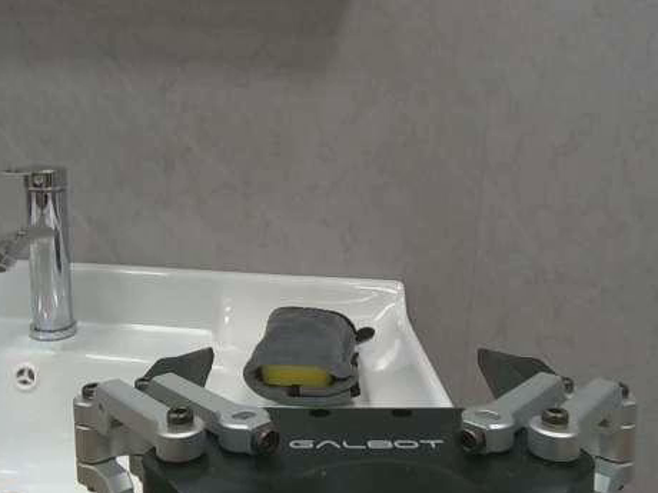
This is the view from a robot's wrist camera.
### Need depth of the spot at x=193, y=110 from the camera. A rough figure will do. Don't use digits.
six hundred sixty-one millimetres

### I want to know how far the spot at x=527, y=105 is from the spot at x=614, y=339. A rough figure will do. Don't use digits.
three hundred eighteen millimetres

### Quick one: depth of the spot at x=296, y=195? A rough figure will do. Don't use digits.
six hundred eighty millimetres

